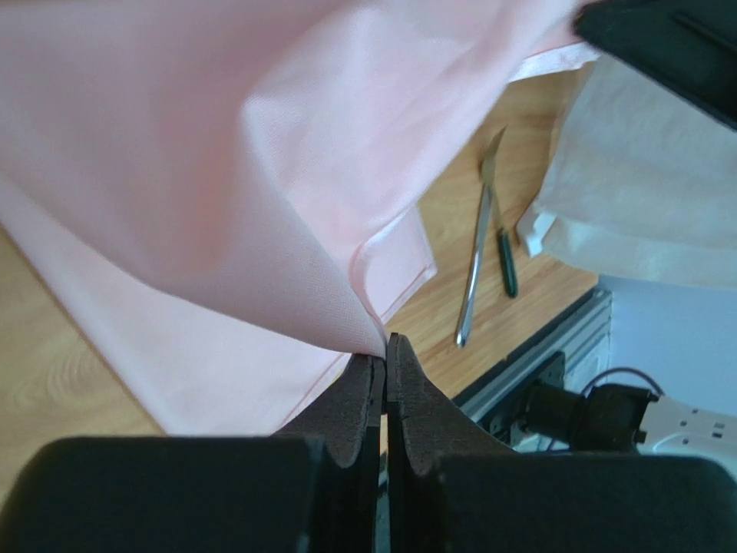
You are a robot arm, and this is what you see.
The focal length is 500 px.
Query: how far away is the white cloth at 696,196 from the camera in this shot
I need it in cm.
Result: 43.2 cm
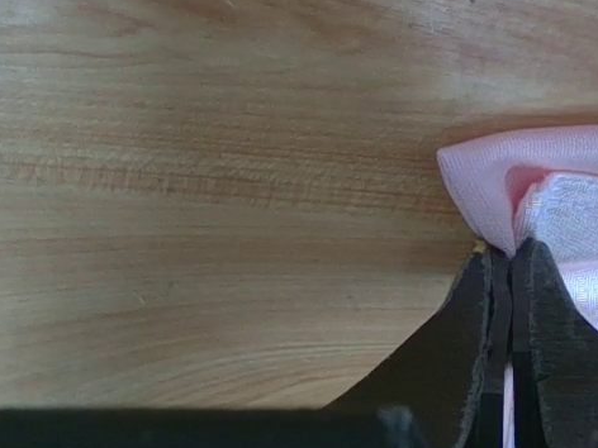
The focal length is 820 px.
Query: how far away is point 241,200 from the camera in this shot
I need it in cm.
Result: 13.5 cm
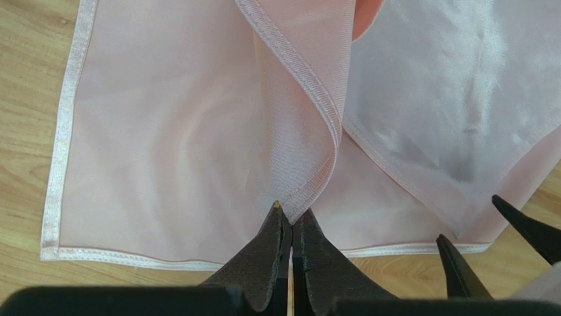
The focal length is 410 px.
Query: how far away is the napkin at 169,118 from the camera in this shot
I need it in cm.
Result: 24.1 cm
